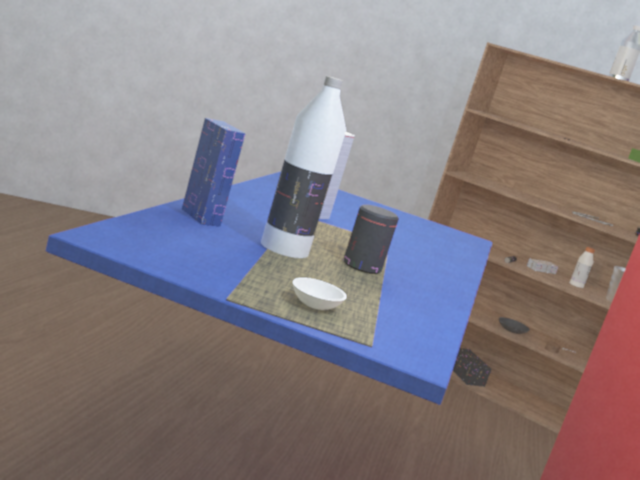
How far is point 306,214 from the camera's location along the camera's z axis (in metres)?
1.368

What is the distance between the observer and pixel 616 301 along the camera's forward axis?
6.481 ft

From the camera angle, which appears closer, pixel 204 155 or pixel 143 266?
pixel 143 266

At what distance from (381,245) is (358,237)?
4.3cm

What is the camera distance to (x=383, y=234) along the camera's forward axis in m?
1.404

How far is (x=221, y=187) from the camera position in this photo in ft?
4.656

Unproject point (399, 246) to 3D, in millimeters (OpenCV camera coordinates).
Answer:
(171, 14, 1716)

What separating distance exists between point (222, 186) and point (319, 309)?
368 mm

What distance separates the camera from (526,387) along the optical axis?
3.031 metres

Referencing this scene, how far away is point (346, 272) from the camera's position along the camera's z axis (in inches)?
54.78

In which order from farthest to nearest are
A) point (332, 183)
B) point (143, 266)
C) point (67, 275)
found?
1. point (67, 275)
2. point (332, 183)
3. point (143, 266)

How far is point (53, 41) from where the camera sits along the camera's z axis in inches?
132.98

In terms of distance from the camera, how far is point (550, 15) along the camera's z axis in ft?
12.682

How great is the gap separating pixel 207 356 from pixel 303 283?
1397 millimetres

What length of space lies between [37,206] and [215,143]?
2327mm

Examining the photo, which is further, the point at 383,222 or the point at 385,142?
the point at 385,142

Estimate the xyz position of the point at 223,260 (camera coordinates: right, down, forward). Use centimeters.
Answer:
(-15.3, 3.2, 126.3)
